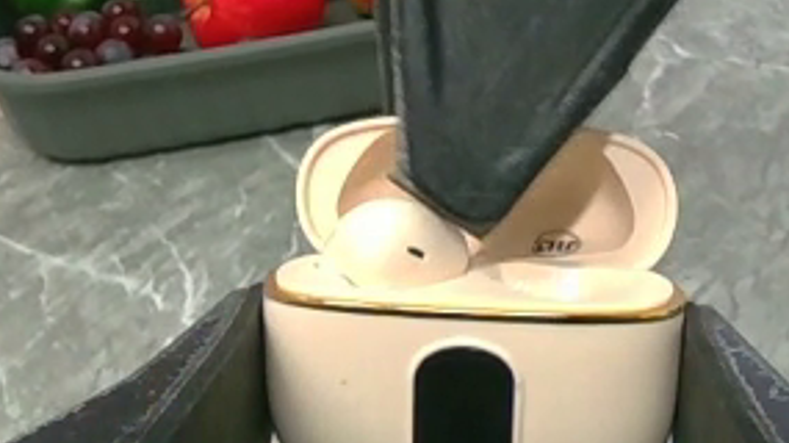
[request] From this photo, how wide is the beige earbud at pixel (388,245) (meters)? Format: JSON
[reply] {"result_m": 0.011}
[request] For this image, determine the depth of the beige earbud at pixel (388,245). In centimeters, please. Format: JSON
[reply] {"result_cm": 13.5}
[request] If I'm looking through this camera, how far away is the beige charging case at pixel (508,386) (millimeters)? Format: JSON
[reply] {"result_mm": 130}
